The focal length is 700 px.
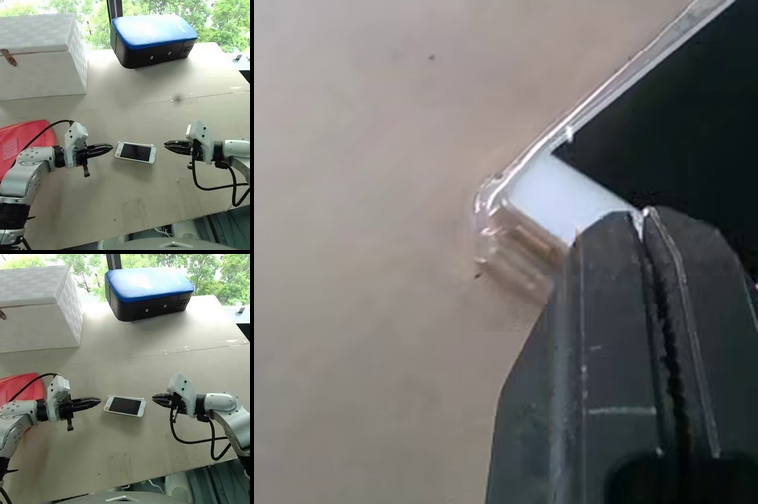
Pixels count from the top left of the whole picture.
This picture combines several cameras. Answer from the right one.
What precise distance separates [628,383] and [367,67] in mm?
118

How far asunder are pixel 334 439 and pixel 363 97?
7.5 centimetres

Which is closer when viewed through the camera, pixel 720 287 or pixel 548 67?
pixel 720 287

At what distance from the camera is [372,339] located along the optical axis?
12.1cm

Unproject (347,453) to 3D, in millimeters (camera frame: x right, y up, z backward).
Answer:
(-24, -30, -110)

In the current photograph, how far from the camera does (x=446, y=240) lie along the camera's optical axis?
0.135 m

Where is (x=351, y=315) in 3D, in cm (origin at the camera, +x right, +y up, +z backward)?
(-2.6, -1.1, -12.3)

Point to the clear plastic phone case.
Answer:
[519,220]

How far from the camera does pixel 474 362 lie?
0.400 ft

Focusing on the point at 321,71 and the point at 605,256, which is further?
the point at 321,71

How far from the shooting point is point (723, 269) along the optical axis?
7.3 centimetres

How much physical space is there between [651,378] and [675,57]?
11.3 cm

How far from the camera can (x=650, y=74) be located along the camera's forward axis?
0.153 m

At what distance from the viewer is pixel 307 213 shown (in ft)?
0.440

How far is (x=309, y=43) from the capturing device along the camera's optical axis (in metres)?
0.161

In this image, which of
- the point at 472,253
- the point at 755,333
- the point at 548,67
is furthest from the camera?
the point at 548,67

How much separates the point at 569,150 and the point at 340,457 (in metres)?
0.070

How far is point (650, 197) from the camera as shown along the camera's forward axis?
13.5 cm
